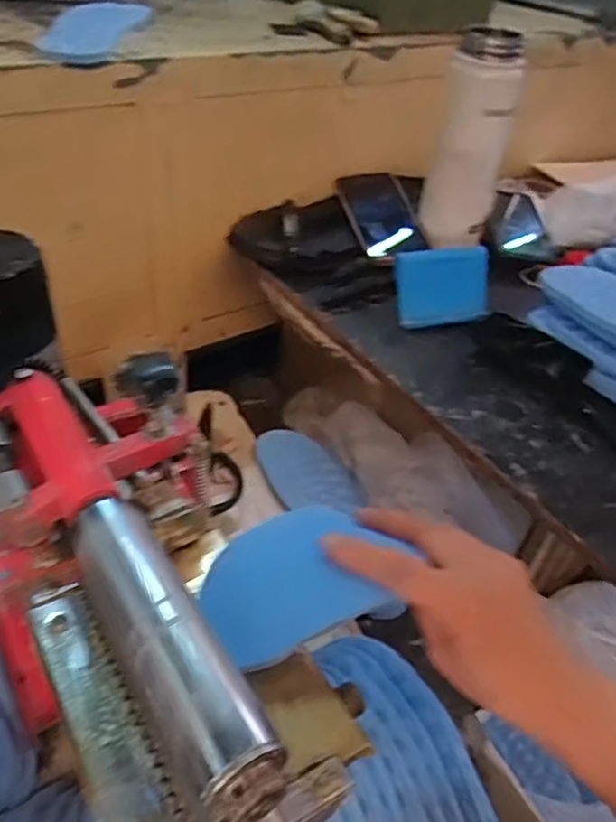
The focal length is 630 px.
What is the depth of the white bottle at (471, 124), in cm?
66.6
